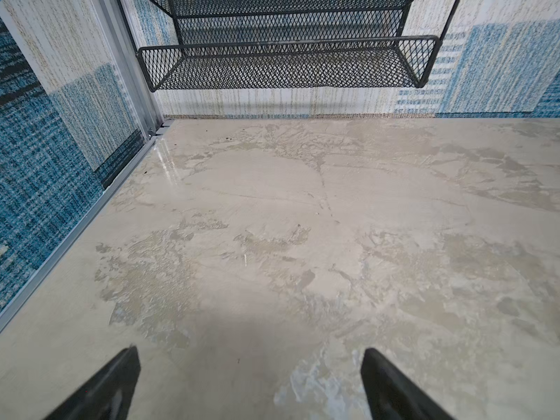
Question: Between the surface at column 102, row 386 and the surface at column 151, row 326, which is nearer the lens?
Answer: The surface at column 102, row 386.

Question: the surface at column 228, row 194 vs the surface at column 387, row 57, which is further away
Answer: The surface at column 387, row 57.

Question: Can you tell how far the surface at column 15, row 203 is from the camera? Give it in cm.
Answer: 22.6 cm.

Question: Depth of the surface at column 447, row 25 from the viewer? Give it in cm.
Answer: 22.9 cm.

